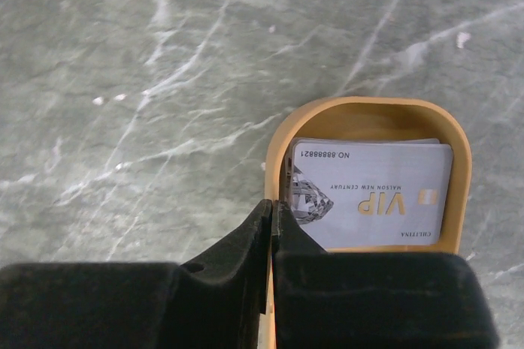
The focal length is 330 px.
<question>lateral delta fingertips to the organiser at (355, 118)
A: left: 5 cm B: right: 5 cm</question>
<answer>B</answer>
<question>How much reach is still needed along the approach axis to get level with the organiser?
A: 6 cm B: 4 cm C: 9 cm</question>
<answer>A</answer>
